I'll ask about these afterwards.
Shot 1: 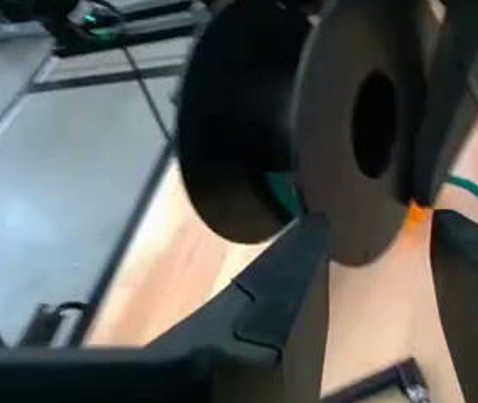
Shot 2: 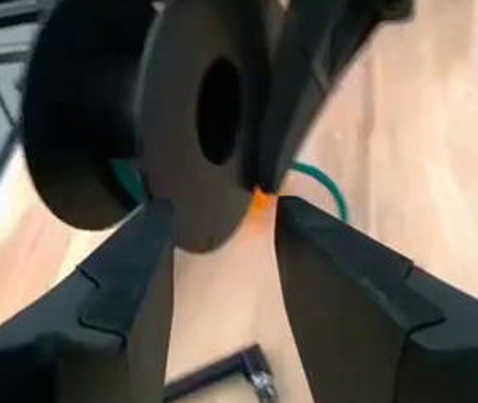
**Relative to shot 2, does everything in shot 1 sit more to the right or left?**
right

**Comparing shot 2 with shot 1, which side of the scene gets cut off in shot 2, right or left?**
left

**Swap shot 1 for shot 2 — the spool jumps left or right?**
left

